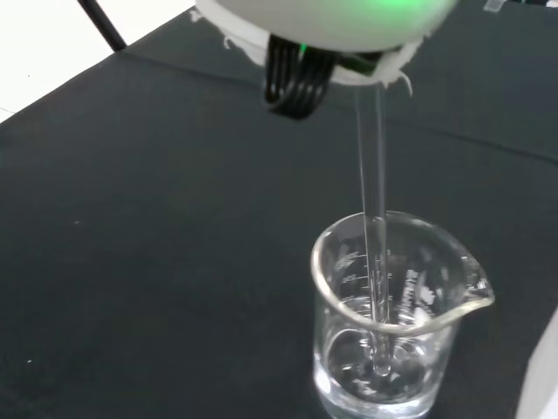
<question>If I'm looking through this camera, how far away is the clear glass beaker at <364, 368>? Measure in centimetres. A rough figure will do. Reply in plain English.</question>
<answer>As far as I can tell, the clear glass beaker at <364, 368> is 23 cm from the camera.</answer>
